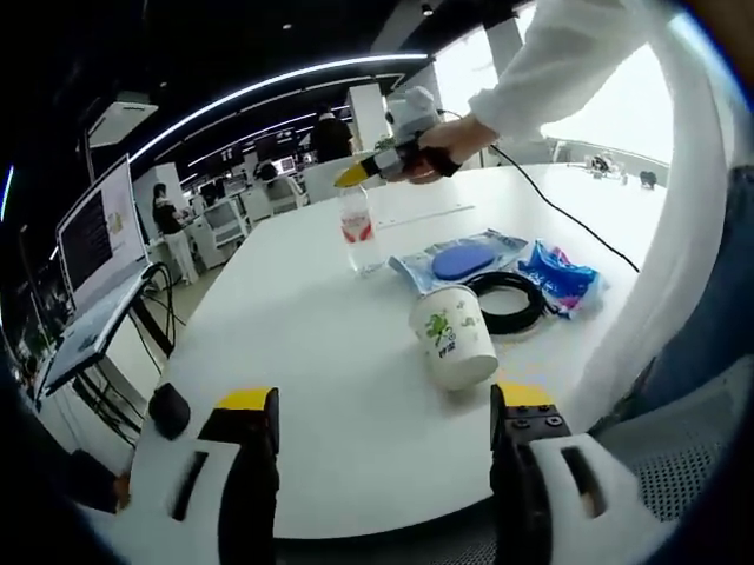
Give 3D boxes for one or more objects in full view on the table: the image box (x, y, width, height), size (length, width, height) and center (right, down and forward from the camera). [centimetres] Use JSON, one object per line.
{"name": "white paper cup", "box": [409, 285, 89, 106], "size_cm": [7.6, 6.3, 6.4], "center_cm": [6.8, 5.8, 21.3]}

